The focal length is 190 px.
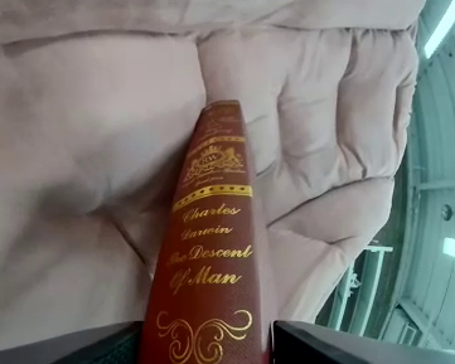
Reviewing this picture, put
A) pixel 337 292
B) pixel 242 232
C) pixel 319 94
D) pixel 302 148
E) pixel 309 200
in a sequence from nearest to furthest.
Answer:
pixel 242 232
pixel 319 94
pixel 302 148
pixel 309 200
pixel 337 292

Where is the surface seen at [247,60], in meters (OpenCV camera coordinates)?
(0.028, -0.162, 0.247)

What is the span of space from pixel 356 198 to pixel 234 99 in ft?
1.249

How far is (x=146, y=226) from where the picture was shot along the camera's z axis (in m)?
0.176

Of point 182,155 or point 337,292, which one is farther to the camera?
point 337,292

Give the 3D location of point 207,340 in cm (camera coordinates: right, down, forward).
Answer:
(-0.7, 5.9, 5.5)

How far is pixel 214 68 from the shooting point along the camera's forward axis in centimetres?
23.3

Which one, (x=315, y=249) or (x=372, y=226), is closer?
(x=315, y=249)

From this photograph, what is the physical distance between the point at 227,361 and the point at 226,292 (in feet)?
0.089

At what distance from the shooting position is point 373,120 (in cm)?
36.2

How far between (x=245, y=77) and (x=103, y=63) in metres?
0.200

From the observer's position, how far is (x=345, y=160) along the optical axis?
1.365 ft

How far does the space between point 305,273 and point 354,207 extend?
0.229 m

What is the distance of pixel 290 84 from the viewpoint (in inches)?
12.04

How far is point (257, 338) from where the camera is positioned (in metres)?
0.057

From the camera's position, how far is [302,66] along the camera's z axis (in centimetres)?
28.9

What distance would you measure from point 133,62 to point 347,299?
3379mm

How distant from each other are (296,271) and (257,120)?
0.878ft

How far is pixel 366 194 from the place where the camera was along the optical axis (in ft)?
1.458

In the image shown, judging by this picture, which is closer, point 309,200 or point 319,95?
point 319,95

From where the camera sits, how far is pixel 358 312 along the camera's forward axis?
2318mm

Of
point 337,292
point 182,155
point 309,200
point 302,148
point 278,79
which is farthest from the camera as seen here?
point 337,292

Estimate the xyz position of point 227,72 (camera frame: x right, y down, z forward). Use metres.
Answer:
(0.001, -0.142, 0.241)
